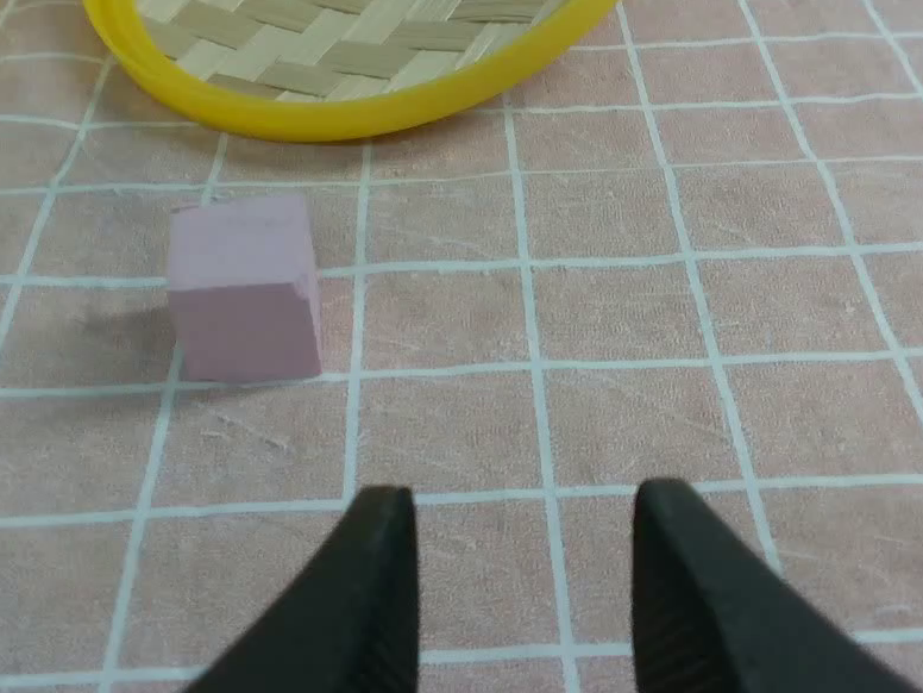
<question>I'd like to know the width of the pink cube at (244, 288). (in meters) Digits only.</question>
<answer>0.037</answer>
